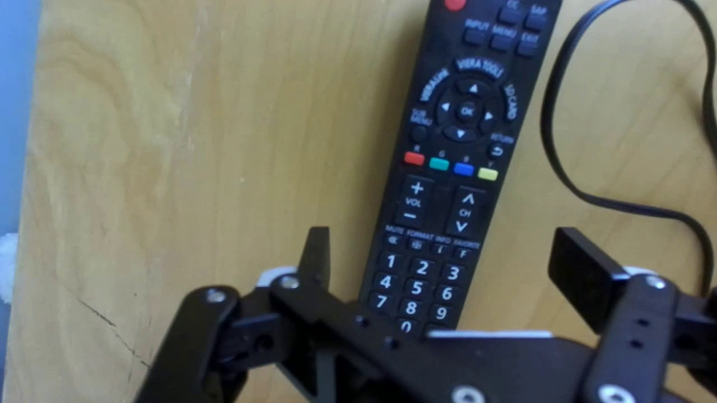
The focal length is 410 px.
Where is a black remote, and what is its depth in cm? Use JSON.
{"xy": [486, 35], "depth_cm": 16.2}
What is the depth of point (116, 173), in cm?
19.9
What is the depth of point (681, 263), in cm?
21.7
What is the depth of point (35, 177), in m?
0.199
